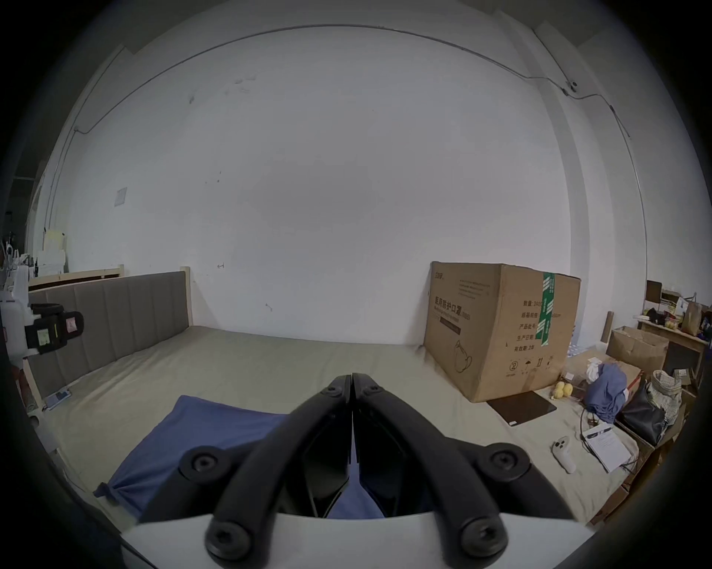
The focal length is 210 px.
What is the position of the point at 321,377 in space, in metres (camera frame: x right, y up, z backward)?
(-0.137, -0.362, -0.767)

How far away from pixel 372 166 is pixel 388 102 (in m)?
0.53

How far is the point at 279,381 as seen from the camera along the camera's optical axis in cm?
69.7

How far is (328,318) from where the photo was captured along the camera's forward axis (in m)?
1.18

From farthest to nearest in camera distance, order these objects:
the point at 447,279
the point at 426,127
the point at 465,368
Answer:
the point at 426,127, the point at 447,279, the point at 465,368

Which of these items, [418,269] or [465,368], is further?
[418,269]

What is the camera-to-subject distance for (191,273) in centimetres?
110.5

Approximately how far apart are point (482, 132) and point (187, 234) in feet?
7.04

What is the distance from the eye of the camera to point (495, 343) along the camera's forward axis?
584mm

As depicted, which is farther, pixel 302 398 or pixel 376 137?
pixel 376 137

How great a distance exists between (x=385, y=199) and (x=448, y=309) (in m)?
0.68

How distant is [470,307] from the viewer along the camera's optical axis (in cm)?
73.0

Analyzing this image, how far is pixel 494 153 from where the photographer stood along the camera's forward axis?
1077mm

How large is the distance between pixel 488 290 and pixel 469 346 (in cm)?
22.8

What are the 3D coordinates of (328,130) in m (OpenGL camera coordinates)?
(-0.171, 0.935, -1.046)

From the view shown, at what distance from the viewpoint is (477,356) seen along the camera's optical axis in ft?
2.12

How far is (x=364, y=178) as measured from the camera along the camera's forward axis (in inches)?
43.04

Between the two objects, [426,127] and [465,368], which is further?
[426,127]

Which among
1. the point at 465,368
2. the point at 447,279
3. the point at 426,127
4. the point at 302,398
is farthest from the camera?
the point at 426,127

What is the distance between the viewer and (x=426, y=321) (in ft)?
3.94

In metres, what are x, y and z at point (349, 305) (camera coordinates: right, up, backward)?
(-0.038, -0.111, -1.173)

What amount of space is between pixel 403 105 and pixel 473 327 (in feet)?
4.53

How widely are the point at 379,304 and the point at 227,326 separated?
3.130 ft
